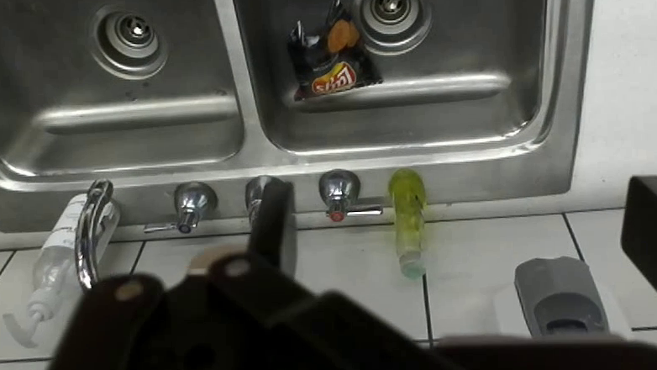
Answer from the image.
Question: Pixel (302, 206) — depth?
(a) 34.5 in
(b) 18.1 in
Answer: a

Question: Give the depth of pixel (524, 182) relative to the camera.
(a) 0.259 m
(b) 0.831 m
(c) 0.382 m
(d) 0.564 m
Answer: b

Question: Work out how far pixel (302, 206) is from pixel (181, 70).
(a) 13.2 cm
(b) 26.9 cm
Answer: b

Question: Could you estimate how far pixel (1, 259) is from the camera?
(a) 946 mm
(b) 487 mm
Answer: a

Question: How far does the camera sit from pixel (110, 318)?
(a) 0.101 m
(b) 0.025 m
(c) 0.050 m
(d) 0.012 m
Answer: a

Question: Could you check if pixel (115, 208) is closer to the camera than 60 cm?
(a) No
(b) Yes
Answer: a

